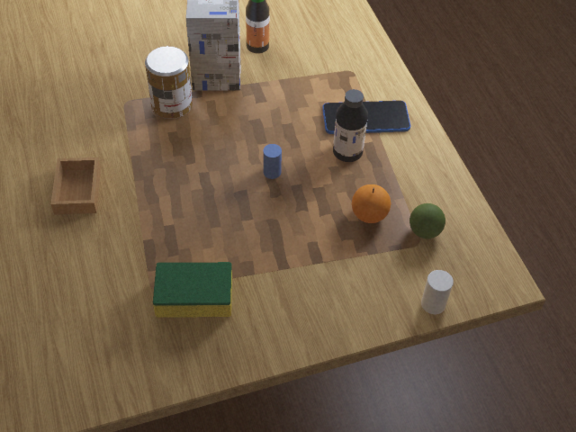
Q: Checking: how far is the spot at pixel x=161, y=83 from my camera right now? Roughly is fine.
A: 143 cm
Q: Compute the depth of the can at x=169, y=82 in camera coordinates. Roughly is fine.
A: 143 cm
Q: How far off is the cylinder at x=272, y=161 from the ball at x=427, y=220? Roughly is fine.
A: 27 cm
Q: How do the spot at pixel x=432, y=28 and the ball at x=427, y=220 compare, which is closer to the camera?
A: the ball at x=427, y=220
